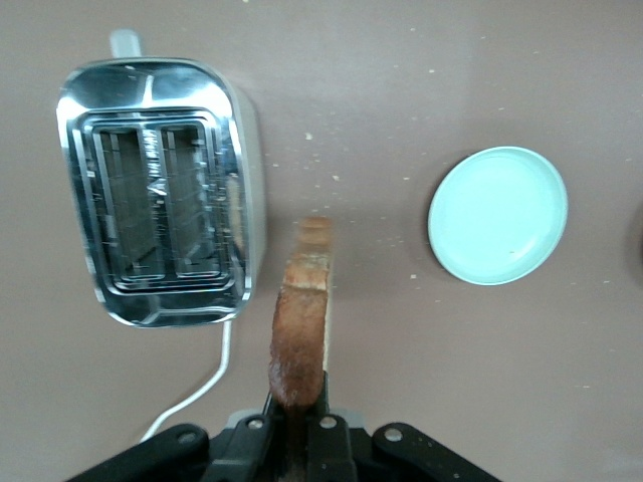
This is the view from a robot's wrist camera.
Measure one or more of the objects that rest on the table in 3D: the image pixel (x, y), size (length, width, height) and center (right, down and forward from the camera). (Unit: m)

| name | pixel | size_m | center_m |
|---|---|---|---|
| silver toaster | [163, 156] | [0.238, 0.155, 0.186] | [-0.146, -0.058, 0.438] |
| turquoise plate | [499, 214] | [0.197, 0.193, 0.018] | [0.252, -0.033, 0.556] |

